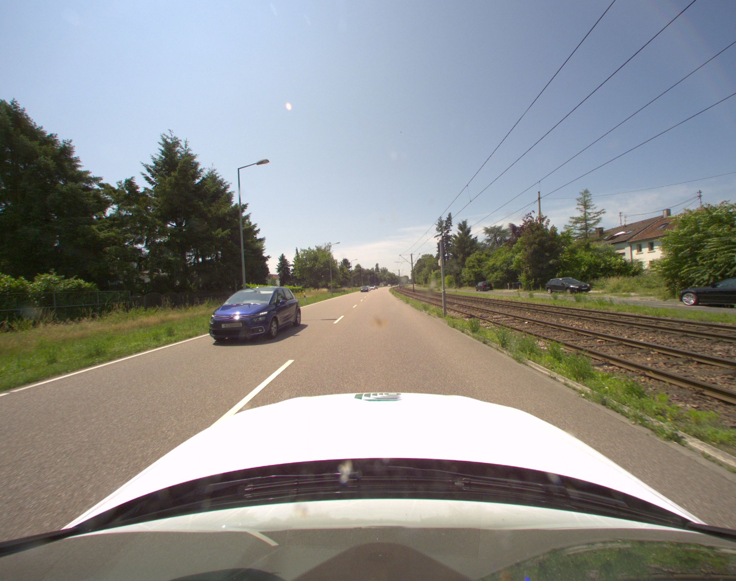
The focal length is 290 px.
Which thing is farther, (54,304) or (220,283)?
(220,283)

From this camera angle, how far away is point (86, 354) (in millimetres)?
7548

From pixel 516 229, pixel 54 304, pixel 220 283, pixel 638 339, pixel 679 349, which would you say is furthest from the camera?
pixel 516 229

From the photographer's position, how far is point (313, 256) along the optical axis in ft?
218

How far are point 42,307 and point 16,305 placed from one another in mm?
1339

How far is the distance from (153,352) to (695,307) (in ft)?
64.5

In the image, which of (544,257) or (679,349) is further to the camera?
(544,257)

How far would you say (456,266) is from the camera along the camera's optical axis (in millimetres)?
62431

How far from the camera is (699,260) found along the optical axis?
14575 mm

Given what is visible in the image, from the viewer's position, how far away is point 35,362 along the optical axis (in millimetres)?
6545

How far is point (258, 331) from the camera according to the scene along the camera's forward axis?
351 inches

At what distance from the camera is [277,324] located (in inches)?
367

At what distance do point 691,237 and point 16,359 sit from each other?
27328 mm

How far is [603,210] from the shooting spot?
127 ft

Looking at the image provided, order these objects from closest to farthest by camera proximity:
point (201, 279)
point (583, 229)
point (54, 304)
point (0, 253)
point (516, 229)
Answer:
1. point (54, 304)
2. point (0, 253)
3. point (201, 279)
4. point (583, 229)
5. point (516, 229)

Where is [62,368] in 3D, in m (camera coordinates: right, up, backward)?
(-6.13, -1.53, -5.91)

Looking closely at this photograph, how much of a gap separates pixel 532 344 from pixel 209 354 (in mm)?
7508

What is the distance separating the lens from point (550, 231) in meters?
31.3

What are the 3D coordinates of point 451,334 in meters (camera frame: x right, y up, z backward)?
(2.51, -1.30, -8.56)

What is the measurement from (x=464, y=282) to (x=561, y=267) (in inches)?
1073

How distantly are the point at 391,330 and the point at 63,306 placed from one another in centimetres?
1865

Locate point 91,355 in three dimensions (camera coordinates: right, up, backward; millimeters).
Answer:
(-6669, -1558, -7097)

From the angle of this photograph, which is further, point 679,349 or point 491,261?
point 491,261
